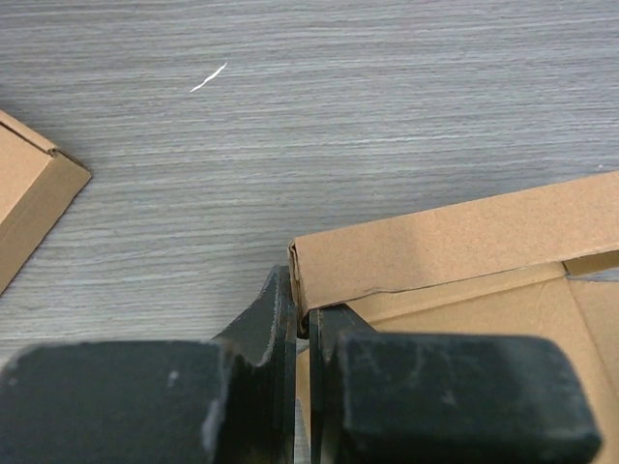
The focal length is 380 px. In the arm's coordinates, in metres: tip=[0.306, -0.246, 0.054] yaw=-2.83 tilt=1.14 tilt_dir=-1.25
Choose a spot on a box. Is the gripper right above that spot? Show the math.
Box: pixel (482, 266)
Where the gripper would land: (301, 280)
Error right in the picture ≈ 0.049 m
Error up in the picture ≈ -0.003 m
Picture right, in the arm's axes = (cos(yaw), sin(yaw)) = (cos(-2.83), sin(-2.83)) = (-0.952, -0.307)
Picture up, in the arm's axes = (-sin(yaw), cos(yaw)) = (0.307, -0.952)
Move = error right · picture right + error up · picture up = 0.049 · (-0.952, -0.307) + (-0.003) · (0.307, -0.952) = (-0.048, -0.012) m
Target = tip + move = (0.306, -0.246) + (-0.048, -0.012) = (0.258, -0.258) m
Distance to move = √((-0.048)² + (-0.012)²) = 0.049 m
Lined up (within 0.02 m)? 0.049 ≥ 0.02, so no
